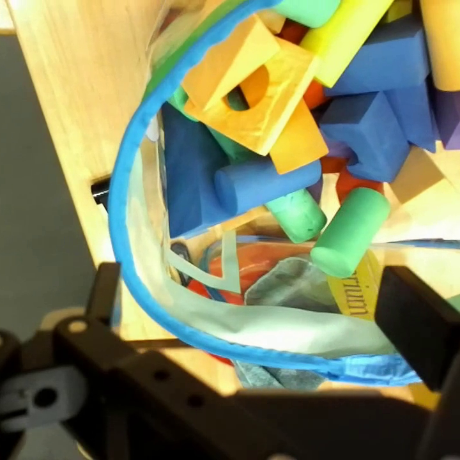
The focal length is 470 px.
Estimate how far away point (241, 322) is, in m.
0.35
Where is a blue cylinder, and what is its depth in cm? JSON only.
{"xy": [248, 181], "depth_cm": 36.1}
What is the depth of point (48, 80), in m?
0.54
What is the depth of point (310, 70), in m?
0.32
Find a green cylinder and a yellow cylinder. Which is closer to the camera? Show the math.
Green cylinder: at (342, 245), depth ≈ 38.7 cm
Yellow cylinder: at (455, 18), depth ≈ 31.8 cm
Compare the depths: 31.8 < 38.7
Closer: yellow cylinder
